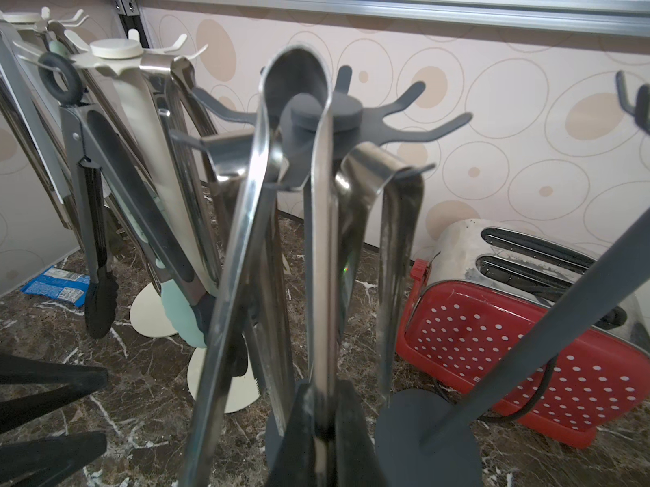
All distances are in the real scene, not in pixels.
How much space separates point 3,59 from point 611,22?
587 mm

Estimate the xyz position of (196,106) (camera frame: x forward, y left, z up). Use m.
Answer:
(0.171, 0.081, 0.080)

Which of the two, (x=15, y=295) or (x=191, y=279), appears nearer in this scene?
(x=191, y=279)

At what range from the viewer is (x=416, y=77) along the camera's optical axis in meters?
0.44

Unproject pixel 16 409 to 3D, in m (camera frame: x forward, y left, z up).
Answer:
(0.173, 0.195, -0.098)

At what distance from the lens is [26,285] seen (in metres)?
0.53

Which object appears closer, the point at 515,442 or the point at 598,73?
the point at 598,73

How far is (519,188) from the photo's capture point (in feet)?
1.52

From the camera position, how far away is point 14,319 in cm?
48.3

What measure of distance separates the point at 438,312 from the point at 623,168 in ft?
1.09

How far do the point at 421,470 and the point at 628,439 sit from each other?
307 millimetres

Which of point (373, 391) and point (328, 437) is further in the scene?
point (373, 391)

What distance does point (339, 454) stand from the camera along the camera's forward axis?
6.6 cm

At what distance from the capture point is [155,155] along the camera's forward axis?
0.19 meters

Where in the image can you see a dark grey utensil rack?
(347,112)

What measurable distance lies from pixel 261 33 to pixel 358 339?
555 millimetres

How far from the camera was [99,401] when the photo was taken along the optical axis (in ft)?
1.31

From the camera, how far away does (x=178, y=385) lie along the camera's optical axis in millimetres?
417
